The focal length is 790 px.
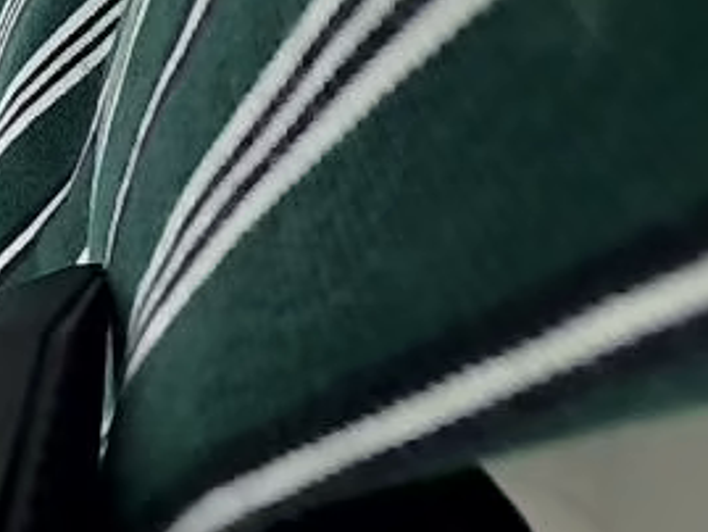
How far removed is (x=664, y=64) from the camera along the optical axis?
0.210 ft

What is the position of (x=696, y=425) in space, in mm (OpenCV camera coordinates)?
(29, 14, 76)

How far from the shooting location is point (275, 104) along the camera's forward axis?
69mm

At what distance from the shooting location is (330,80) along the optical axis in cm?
6.7

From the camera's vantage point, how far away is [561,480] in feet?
0.260

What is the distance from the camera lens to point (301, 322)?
0.210 ft

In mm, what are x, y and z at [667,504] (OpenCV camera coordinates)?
(26, 21, 77)

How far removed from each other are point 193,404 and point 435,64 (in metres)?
0.034

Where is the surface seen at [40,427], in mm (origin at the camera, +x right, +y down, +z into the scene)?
(-24, 12, 58)

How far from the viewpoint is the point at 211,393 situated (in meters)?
0.065

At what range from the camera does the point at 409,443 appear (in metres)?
0.064

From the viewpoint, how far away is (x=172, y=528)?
2.54 inches

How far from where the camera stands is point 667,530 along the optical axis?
2.99 inches
